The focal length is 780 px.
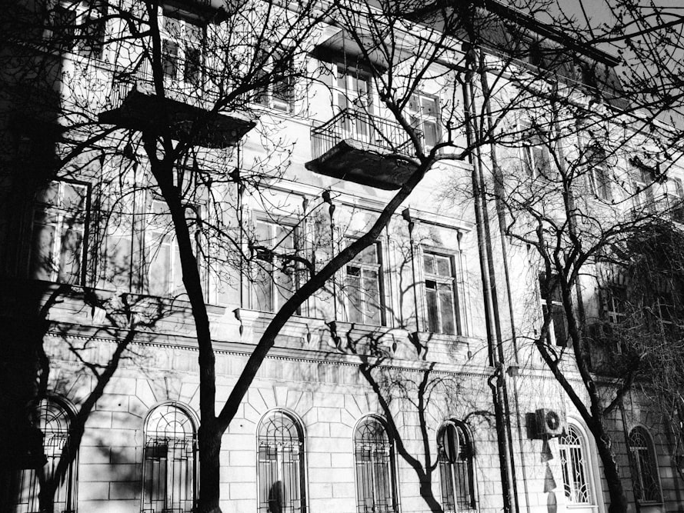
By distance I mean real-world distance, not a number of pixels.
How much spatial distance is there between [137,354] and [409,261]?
6.97m

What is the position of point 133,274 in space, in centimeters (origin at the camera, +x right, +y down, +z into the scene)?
(-371, 33, 1402)

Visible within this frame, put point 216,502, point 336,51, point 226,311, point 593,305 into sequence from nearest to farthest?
1. point 216,502
2. point 226,311
3. point 336,51
4. point 593,305

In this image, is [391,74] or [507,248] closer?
[391,74]

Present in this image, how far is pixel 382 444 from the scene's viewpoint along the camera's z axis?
53.7 feet

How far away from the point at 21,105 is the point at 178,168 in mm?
4049

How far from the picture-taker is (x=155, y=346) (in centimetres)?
1386

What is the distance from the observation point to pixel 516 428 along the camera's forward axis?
18.3 m

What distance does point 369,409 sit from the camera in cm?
1632

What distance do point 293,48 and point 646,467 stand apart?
1574 cm

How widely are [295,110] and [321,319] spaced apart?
4837 mm

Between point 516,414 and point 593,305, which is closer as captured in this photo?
point 516,414

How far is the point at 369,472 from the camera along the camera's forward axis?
1597 cm

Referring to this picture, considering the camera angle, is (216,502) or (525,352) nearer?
(216,502)

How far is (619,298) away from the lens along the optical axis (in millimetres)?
19467

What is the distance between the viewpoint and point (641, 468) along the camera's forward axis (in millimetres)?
21145

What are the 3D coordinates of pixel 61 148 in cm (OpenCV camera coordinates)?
(-492, -190, 1383)

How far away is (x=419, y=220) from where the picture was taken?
729 inches

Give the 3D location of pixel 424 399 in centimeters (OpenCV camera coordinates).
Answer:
(181, 314, 1718)

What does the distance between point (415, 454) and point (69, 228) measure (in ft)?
27.4

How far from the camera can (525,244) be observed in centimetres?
2050

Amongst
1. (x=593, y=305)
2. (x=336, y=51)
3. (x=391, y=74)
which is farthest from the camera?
(x=593, y=305)

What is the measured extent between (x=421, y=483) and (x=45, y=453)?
7686 mm
